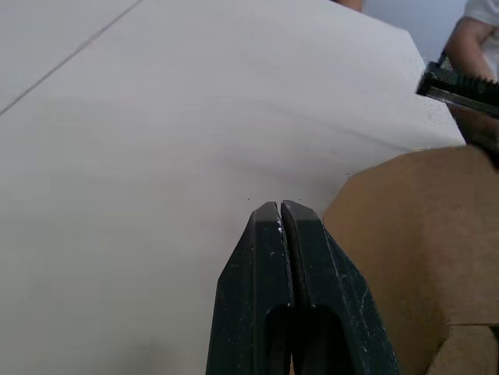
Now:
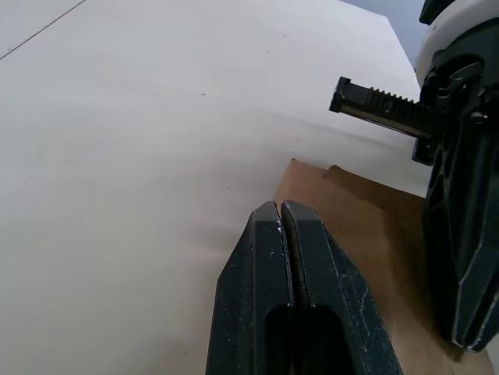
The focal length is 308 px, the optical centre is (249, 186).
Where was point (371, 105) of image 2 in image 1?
moved
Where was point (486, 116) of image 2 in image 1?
out of view
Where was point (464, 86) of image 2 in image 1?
out of view
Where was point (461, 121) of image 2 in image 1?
moved
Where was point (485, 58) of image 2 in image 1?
out of view
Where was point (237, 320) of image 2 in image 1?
on the gripper
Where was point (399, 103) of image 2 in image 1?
moved
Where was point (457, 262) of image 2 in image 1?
out of view
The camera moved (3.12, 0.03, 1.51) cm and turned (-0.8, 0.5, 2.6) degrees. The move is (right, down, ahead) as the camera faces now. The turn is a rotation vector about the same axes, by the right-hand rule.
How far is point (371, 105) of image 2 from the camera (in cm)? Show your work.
Match in image 1: it moved, so can't triangulate
Depth by eye ≈ 13.0 cm
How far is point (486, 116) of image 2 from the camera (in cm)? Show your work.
Match in image 1: out of view, so can't triangulate
Depth by eye ≈ 9.5 cm
